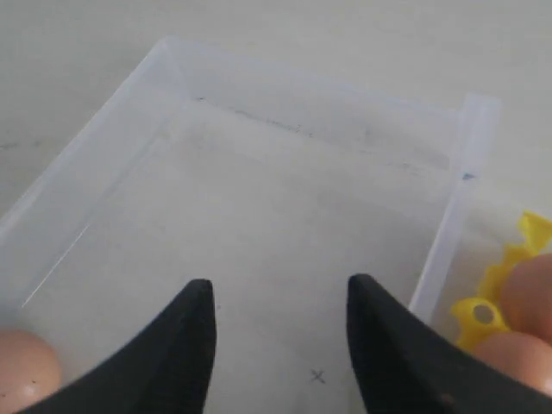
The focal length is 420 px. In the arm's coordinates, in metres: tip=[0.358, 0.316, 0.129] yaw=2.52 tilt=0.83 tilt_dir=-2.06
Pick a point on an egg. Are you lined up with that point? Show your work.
Egg: at (29, 364)
Going straight down, the gripper lands at: (307, 361)
Error right in the picture ≈ -0.156 m
Error up in the picture ≈ -0.004 m
Picture right, in the arm's axes = (cos(yaw), sin(yaw)) = (cos(2.52), sin(2.52)) = (-0.813, 0.582)
Picture up, in the arm's axes = (-sin(yaw), cos(yaw)) = (-0.582, -0.813)
Move = error right · picture right + error up · picture up = -0.156 · (-0.813, 0.582) + (-0.004) · (-0.582, -0.813) = (0.129, -0.088) m
Goal = tip + move = (0.358, 0.316) + (0.129, -0.088) = (0.487, 0.228) m
Distance to move = √(0.129² + (-0.088)²) = 0.156 m
Lined up (within 0.02 m)? 0.156 ≥ 0.02, so no
